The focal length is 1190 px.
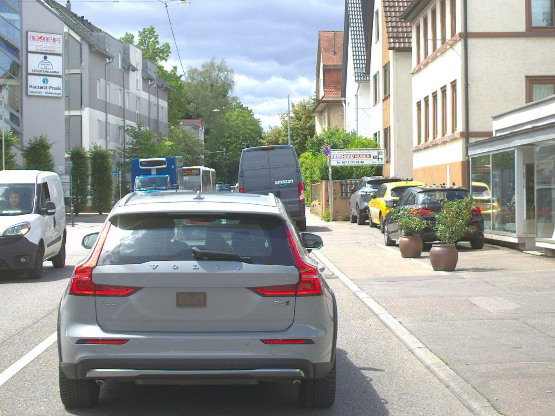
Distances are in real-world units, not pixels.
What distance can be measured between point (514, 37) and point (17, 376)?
27302mm

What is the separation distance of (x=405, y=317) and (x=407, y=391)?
4831 millimetres

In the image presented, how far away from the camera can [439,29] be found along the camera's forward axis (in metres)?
40.5

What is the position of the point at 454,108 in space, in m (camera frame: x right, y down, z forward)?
(5.67, -3.17, 38.17)

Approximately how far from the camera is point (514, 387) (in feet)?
29.3

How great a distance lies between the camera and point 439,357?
1064 centimetres

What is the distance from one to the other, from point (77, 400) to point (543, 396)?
331 centimetres

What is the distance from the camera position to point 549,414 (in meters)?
7.92

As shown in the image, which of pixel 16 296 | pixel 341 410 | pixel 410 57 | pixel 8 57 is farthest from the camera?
pixel 8 57

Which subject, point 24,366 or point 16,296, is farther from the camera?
point 16,296

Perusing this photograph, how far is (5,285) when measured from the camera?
61.6ft

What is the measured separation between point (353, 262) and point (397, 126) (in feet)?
98.3

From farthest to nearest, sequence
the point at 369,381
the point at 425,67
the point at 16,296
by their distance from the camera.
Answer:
the point at 425,67
the point at 16,296
the point at 369,381

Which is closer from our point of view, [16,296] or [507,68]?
[16,296]

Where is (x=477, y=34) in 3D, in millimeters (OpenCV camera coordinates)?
(5768, -4963, 34373)

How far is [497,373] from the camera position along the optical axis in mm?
9671

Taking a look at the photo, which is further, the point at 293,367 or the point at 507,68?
the point at 507,68

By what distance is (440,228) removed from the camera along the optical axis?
2552 cm

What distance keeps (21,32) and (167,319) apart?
191ft

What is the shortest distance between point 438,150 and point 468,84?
6187 millimetres

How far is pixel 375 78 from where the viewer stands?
66.2 m

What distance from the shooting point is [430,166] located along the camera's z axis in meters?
43.1

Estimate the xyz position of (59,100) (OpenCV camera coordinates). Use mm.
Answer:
(-10945, -5399, 59532)
